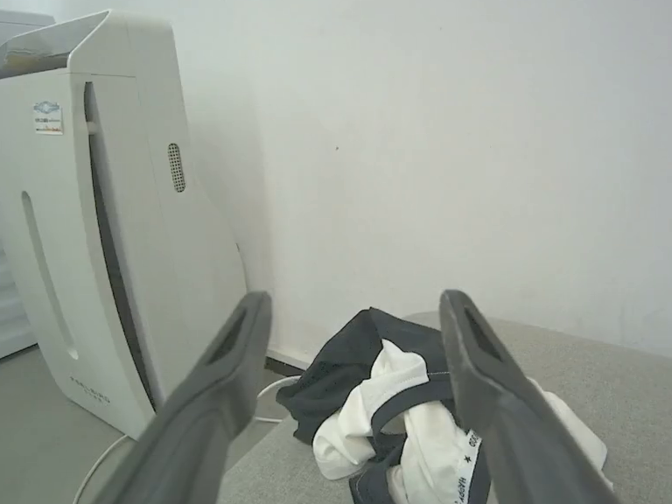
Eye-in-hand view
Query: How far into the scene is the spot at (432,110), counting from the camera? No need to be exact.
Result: 28 in.
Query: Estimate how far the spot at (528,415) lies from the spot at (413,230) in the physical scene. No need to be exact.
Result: 29 in.
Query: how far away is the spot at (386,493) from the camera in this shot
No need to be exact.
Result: 11 in.
